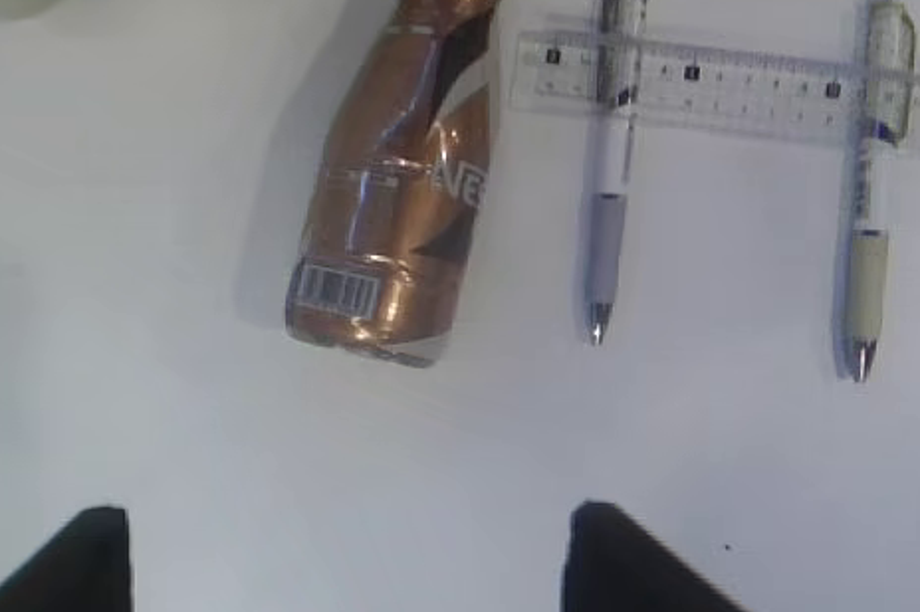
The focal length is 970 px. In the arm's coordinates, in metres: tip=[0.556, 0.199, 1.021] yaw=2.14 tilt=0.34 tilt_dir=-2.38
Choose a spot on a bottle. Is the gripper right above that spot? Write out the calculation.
Bottle: at (397, 195)
Spot straight below the gripper: (384, 380)
Offset right in the image: about 0.005 m
Offset up in the image: about 0.065 m
Image right, in the arm's axes = (cos(yaw), sin(yaw)) = (cos(2.14), sin(2.14)) = (-0.539, 0.842)
Image up, in the arm's axes = (-sin(yaw), cos(yaw)) = (-0.842, -0.539)
Move = offset right * image right + offset up * image up = 0.005 * (-0.539, 0.842) + 0.065 * (-0.842, -0.539) = (-0.057, -0.031) m
Target = tip + move = (0.556, 0.199) + (-0.057, -0.031) = (0.499, 0.168) m
Length of the move = sqrt((-0.057)^2 + (-0.031)^2) = 0.065 m
Lined up (within 0.02 m)? 0.065 >= 0.02, so no
